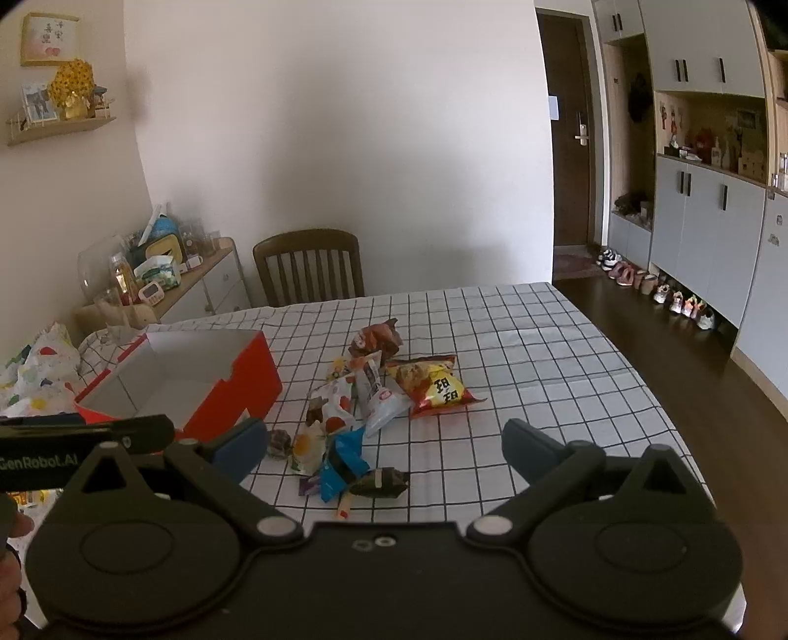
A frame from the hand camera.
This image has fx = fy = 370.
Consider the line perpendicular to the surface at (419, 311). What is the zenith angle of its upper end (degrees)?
about 0 deg
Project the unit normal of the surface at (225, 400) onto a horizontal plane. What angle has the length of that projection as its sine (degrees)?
about 86 deg
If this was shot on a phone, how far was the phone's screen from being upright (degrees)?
about 29 deg
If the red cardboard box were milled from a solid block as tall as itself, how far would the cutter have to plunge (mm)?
about 98 mm
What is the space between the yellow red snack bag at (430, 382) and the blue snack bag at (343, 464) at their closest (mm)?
about 61 mm
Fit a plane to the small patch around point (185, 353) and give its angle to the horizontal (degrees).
about 86 deg
